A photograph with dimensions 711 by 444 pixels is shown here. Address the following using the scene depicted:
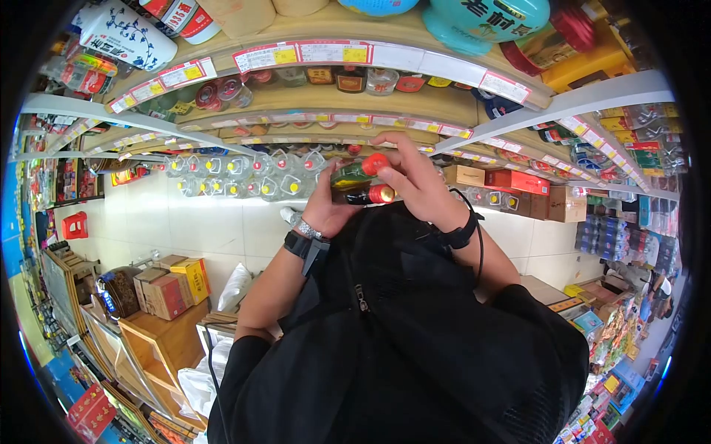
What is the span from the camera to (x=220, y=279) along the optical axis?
1520mm

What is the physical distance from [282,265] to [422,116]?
0.469 m

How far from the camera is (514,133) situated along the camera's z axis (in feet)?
1.629

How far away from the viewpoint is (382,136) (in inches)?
11.39

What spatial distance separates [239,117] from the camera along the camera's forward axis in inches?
19.64

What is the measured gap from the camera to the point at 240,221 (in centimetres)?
146.6

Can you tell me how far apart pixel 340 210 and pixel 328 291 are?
16.1 cm

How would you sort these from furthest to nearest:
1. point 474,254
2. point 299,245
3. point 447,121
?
point 447,121, point 299,245, point 474,254

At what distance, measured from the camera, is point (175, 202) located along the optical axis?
1.451 metres

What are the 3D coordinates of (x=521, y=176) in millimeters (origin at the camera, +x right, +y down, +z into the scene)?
(876, -250, 899)

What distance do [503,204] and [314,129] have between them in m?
1.324

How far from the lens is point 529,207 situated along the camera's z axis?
110.5 centimetres

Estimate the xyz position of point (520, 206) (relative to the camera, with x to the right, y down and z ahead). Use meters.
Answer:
(1.130, -0.124, 1.191)

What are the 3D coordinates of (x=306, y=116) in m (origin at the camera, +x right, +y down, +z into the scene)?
(-0.107, -0.268, 0.507)

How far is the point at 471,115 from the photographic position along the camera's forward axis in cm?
49.4

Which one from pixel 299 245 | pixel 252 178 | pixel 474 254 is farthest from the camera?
pixel 252 178

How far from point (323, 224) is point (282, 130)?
554 mm

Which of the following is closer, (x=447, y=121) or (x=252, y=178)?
(x=447, y=121)

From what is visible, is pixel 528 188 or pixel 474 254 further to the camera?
pixel 528 188

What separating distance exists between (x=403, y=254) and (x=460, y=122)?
0.413 metres

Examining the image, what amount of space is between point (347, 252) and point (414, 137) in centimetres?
60.9

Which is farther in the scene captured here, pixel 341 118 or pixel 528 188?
pixel 528 188

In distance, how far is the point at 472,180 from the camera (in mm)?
1089
